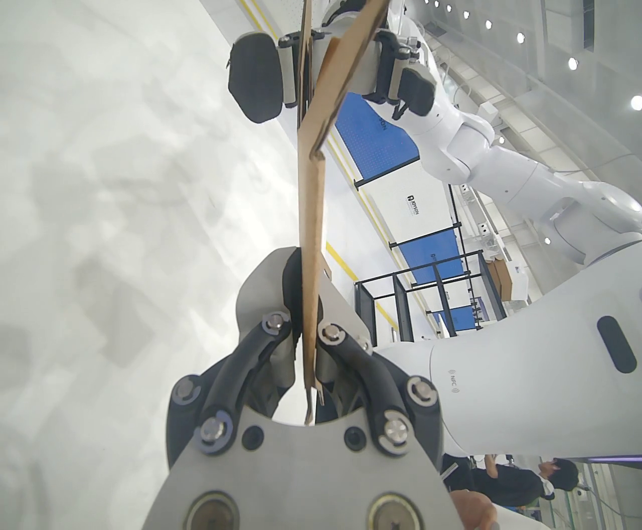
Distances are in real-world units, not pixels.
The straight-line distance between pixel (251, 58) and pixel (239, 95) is 1.0 inches.
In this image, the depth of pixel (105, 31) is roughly 8.8 inches.
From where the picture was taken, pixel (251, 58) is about 6.7 inches away.
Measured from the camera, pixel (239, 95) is 7.3 inches away.
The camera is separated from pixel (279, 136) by 20.7 inches.
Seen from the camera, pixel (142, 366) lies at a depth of 7.5 inches.
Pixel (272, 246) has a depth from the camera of 16.0 inches.
